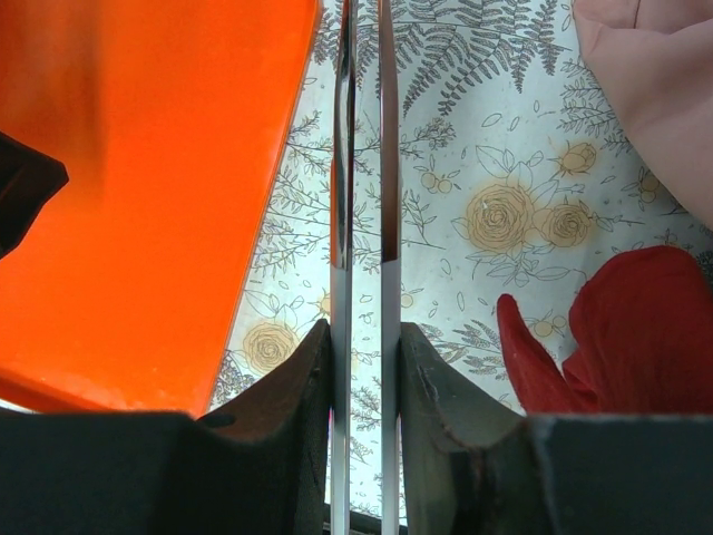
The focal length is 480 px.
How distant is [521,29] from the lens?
267 millimetres

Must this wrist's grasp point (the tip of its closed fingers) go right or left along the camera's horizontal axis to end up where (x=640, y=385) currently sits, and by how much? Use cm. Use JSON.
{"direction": "right", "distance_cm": 9.9}

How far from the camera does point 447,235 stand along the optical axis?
0.298 metres

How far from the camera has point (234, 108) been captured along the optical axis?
295 mm

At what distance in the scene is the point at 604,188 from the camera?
28.1cm

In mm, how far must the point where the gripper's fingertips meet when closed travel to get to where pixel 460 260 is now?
166

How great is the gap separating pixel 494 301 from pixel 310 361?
0.724ft

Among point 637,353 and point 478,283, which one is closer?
point 637,353

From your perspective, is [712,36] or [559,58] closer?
[712,36]

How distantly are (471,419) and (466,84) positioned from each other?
24.5 cm

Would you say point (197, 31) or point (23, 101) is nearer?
point (197, 31)

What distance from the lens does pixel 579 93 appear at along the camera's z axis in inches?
10.66

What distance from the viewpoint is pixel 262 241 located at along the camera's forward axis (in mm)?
313

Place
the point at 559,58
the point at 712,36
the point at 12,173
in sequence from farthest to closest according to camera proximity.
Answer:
the point at 559,58 > the point at 12,173 > the point at 712,36

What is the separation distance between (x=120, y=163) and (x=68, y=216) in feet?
0.177

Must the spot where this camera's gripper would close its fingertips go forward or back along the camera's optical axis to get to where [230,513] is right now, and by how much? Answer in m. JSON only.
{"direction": "back", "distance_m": 0.103}

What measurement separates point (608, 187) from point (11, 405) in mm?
433

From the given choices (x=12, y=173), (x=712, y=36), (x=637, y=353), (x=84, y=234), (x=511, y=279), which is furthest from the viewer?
(x=84, y=234)

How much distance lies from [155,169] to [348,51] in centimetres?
21.6

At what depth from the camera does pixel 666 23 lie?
0.802 feet

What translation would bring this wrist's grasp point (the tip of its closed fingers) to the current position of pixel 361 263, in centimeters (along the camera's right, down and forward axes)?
(0.0, -2.2, 15.9)

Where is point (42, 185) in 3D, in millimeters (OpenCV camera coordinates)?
(-170, -44, 265)

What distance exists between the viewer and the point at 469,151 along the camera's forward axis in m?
0.285

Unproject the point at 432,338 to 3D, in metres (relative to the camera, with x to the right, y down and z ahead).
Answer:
(0.050, 0.046, 0.315)

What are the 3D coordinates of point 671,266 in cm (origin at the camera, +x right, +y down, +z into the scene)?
(12.3, 0.0, 18.3)

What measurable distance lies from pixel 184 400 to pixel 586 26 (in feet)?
1.143

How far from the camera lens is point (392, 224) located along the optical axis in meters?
0.140
